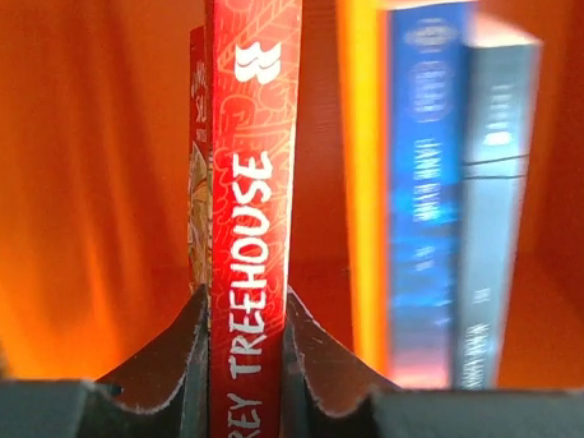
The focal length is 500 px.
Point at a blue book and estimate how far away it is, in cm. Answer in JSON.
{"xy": [427, 31], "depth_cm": 14.5}
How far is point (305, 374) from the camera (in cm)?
8.0
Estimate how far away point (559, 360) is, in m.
0.32
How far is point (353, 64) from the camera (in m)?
0.16
